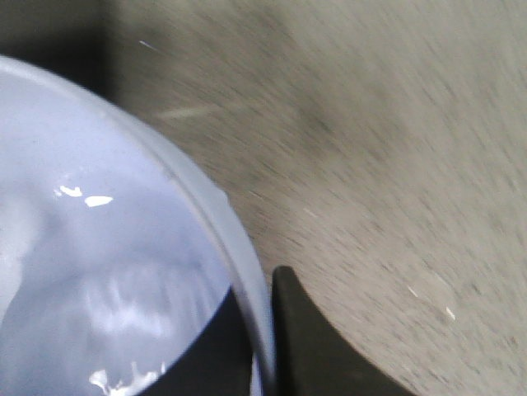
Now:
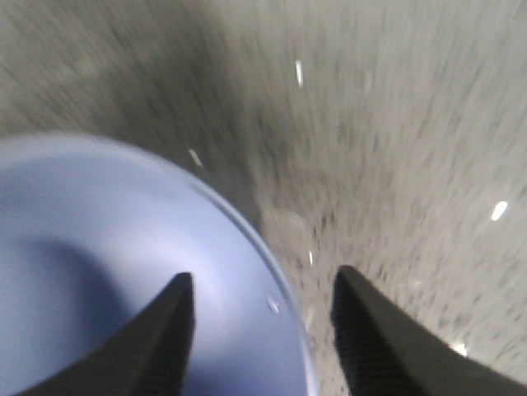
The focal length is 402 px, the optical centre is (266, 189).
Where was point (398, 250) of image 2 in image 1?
out of view
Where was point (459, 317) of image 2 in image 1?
out of view
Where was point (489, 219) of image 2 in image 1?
out of view
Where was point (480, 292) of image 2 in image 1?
out of view
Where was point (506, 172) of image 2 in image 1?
out of view
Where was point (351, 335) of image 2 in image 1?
on the gripper
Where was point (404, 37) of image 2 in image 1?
out of view
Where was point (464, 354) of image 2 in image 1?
on the gripper
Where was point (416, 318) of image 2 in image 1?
on the gripper
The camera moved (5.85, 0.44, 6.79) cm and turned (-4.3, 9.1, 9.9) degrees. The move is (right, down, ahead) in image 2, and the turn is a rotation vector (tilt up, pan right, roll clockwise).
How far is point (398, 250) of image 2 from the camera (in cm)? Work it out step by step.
Match in image 1: out of view, so can't triangulate
Estimated depth ≈ 18.7 cm
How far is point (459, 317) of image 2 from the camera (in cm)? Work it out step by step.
Match in image 1: out of view, so can't triangulate
Estimated depth ≈ 18.4 cm
